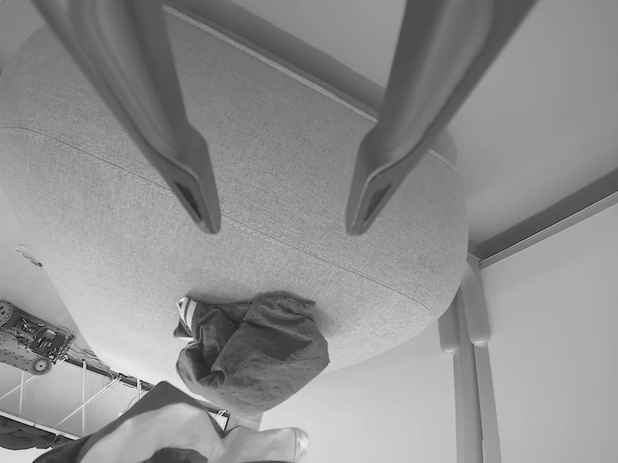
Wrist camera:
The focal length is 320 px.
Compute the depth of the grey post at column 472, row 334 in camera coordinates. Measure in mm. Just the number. 580
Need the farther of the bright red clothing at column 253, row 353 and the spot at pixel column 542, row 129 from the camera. spot at pixel column 542, row 129
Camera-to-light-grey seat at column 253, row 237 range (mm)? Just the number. 299
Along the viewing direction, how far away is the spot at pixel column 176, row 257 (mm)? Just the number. 315
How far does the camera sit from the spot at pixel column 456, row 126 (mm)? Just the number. 511
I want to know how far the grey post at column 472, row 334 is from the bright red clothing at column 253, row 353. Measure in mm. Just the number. 456
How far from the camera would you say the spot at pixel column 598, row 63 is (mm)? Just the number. 408
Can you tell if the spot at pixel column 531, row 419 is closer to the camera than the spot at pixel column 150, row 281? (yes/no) no
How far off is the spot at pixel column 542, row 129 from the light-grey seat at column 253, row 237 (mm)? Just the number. 478
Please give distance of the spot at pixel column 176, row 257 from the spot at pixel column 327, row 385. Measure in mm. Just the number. 796
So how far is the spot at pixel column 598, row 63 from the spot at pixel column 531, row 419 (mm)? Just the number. 489
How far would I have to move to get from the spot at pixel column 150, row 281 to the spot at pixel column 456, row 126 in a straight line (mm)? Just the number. 498
